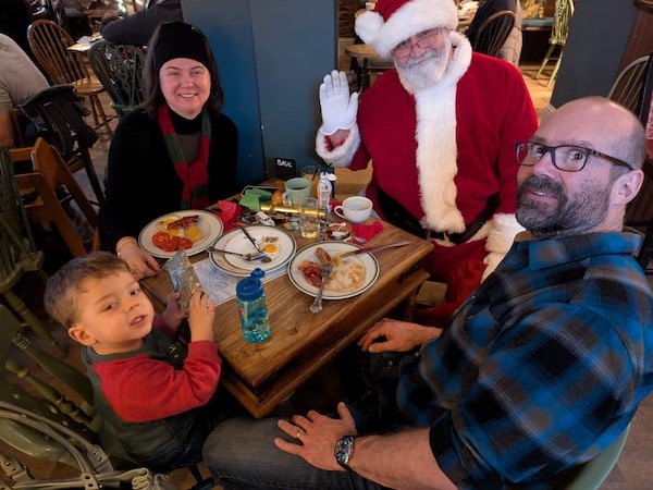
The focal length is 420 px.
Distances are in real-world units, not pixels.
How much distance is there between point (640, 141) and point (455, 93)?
823 mm

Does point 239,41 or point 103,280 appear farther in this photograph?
point 239,41

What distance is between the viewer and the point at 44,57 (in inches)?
157

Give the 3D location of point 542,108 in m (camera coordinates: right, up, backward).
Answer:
(2.55, 1.61, -4.97)

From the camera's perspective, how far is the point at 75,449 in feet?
2.99

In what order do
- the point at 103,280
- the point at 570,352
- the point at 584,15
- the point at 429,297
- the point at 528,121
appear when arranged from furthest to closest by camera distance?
the point at 584,15, the point at 429,297, the point at 528,121, the point at 103,280, the point at 570,352

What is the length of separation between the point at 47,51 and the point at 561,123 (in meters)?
4.69

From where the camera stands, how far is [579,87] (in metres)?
3.84

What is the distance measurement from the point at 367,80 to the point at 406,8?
10.8ft

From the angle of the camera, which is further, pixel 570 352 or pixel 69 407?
pixel 69 407

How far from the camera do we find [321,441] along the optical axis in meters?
1.05

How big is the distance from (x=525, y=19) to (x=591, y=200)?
6.67 m

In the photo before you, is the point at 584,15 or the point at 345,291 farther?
the point at 584,15

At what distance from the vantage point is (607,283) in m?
0.78

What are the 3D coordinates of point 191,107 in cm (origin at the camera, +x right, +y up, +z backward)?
(-55, 56, -172)

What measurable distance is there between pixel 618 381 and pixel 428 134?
121 cm

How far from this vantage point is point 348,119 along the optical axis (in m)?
1.78

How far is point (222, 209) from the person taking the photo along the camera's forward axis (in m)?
1.60

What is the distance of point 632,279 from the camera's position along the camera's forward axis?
794 mm

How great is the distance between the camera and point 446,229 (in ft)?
5.78

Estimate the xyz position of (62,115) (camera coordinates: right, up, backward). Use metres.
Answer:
(-1.64, 0.80, -2.62)

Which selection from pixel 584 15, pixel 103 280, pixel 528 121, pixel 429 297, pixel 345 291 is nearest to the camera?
pixel 103 280

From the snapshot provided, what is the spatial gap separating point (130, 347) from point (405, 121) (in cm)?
133
